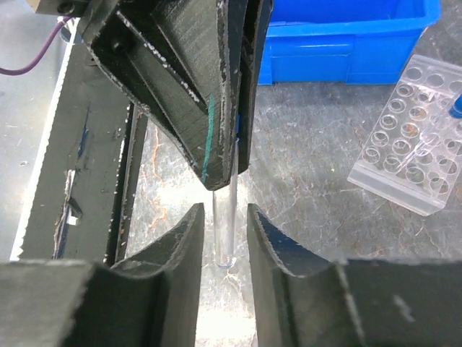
Q: How far does the hand need to go straight ahead to be even with the blue bin at pixel column 350, row 41?
A: Roughly 171mm
Q: Sideways adjustment for the blue bin at pixel column 350, row 41?
A: Right: 111mm
